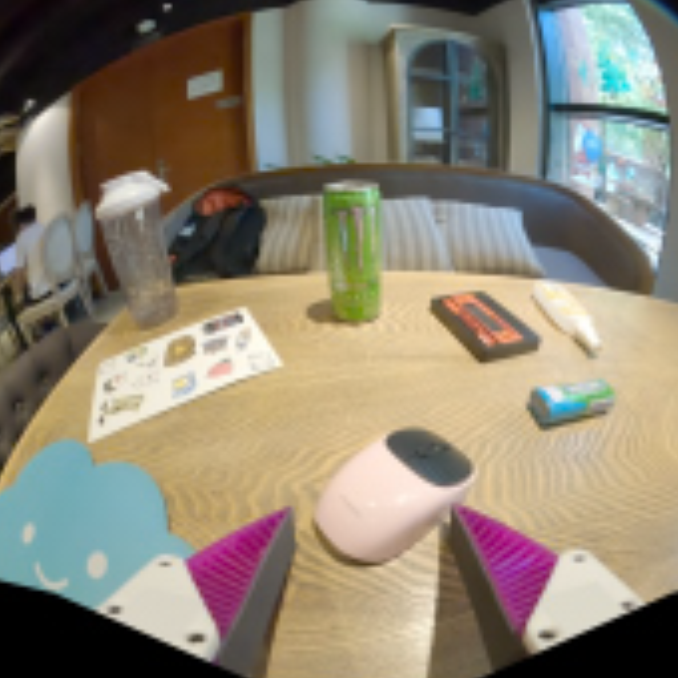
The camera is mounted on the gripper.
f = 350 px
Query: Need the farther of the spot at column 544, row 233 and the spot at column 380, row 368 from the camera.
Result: spot at column 544, row 233
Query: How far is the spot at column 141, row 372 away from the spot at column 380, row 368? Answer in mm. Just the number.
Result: 264
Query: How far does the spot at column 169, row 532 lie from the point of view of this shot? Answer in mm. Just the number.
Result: 185
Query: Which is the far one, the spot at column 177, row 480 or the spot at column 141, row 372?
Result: spot at column 141, row 372
